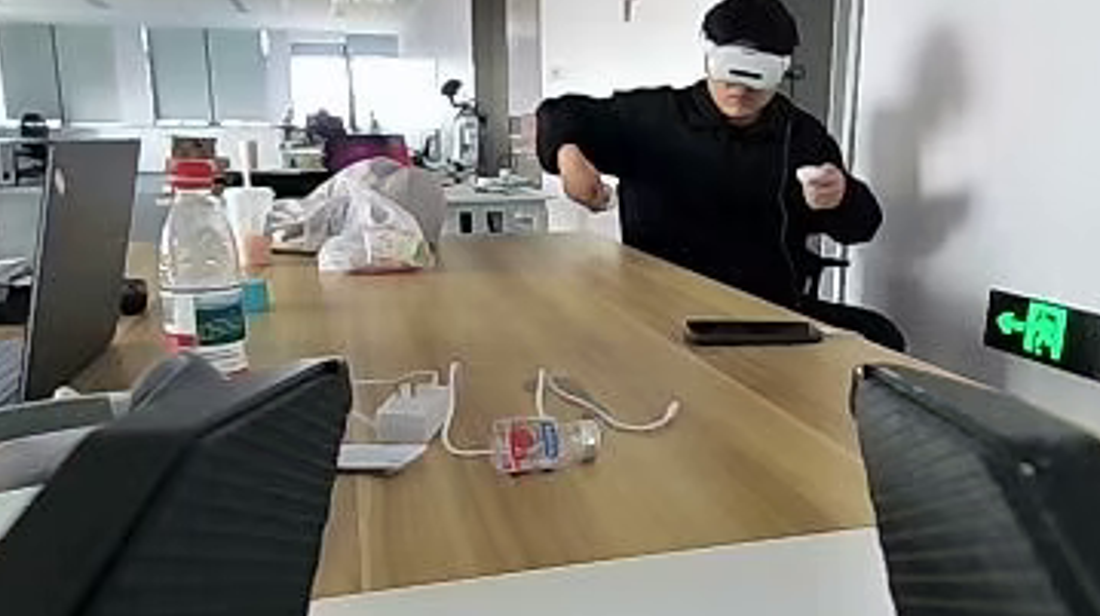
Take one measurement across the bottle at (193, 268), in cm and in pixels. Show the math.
True span ~ 5.7 cm
Edges: (162, 271), (238, 265)
Span in the image = sqrt((238 - 162)**2 + (271 - 265)**2) = 76 px
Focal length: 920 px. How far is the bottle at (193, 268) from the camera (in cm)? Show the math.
Distance from the camera = focal length * true span / span in the image = 920 * 5.7 / 76 = 69.0 cm
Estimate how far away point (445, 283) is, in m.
1.351
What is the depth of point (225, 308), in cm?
73.1
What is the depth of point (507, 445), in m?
0.676
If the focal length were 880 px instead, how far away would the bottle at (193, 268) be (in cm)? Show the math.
Distance from the camera = focal length * true span / span in the image = 880 * 5.7 / 76 = 66.0 cm
